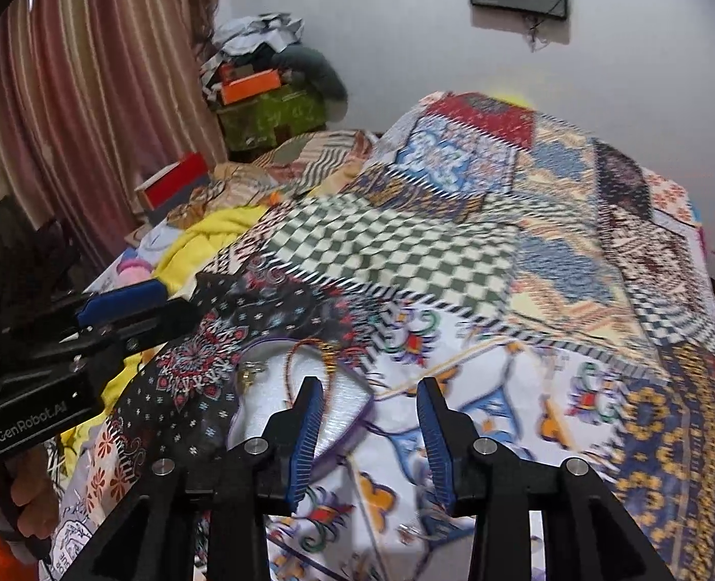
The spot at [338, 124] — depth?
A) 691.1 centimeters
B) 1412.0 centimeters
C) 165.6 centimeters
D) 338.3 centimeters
C

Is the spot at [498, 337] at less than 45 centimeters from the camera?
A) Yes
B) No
A

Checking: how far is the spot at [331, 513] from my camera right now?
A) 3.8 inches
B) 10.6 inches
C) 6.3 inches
C

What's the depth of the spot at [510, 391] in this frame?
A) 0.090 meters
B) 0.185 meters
B

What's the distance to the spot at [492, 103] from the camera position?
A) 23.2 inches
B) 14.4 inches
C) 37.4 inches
A

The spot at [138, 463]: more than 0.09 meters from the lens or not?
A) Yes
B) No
A

